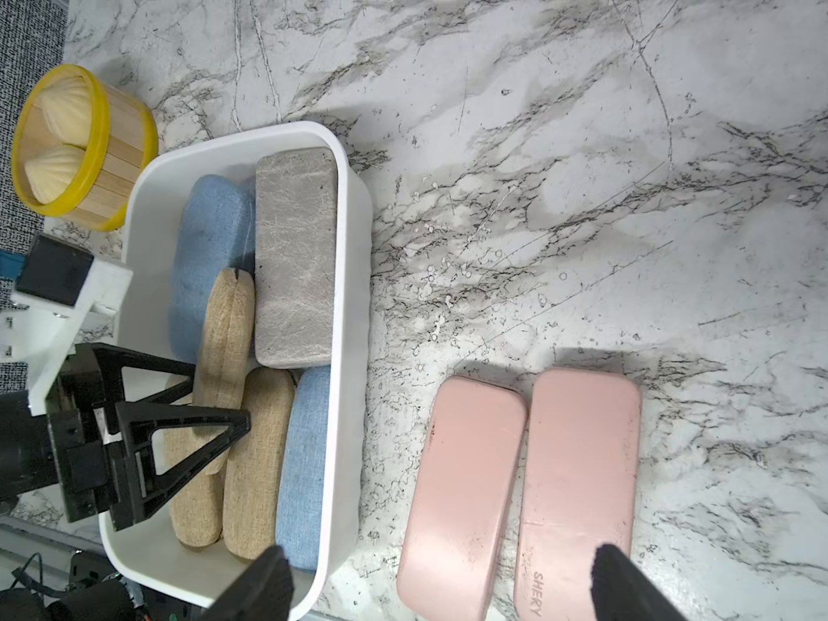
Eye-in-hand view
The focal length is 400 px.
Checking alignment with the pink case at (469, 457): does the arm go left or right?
Right

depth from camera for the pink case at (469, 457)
29.0 cm

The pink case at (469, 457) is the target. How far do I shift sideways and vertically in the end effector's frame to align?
Right: 1.8 cm, down: 10.7 cm

